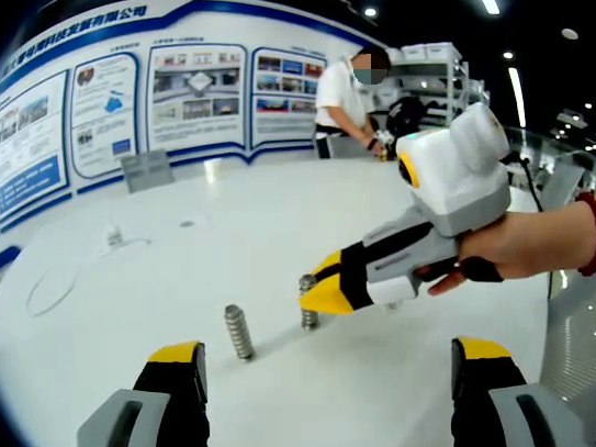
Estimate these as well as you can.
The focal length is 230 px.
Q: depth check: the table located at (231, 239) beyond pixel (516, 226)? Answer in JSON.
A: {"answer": true}
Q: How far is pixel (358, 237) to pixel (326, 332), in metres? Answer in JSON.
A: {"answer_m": 0.217}
